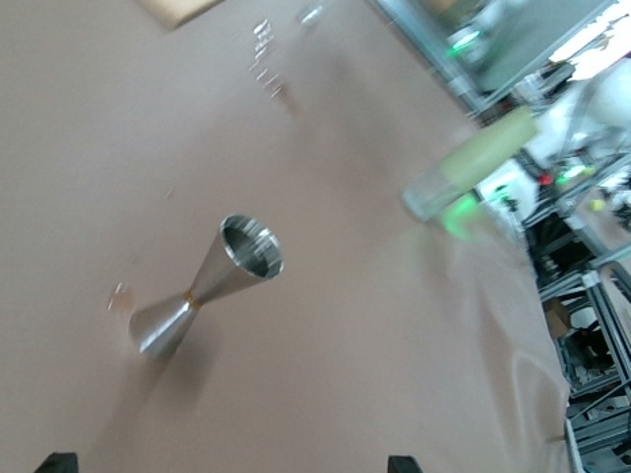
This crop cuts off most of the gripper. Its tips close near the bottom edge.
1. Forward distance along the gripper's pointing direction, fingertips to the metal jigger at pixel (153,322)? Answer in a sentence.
The metal jigger at pixel (153,322) lies ahead of the gripper tips, along the gripper axis, by 20.1cm.
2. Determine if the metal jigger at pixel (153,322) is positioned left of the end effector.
yes
